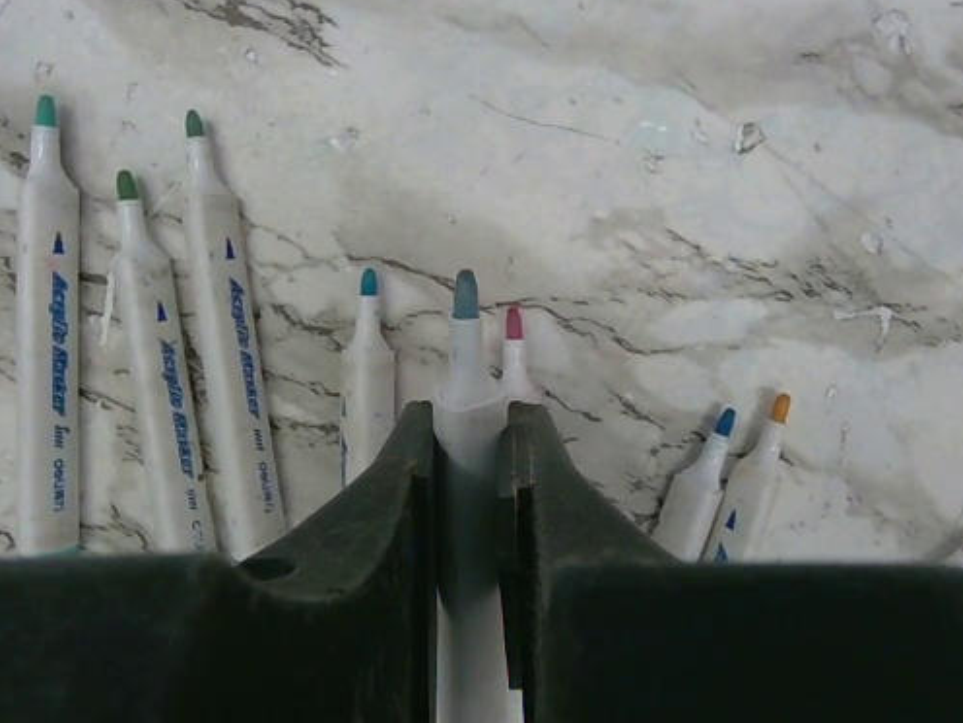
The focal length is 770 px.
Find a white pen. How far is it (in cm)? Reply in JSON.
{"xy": [253, 517], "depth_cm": 17.9}
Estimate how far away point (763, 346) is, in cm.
19.4
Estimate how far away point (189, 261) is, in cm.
18.2
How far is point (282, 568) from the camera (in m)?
0.073
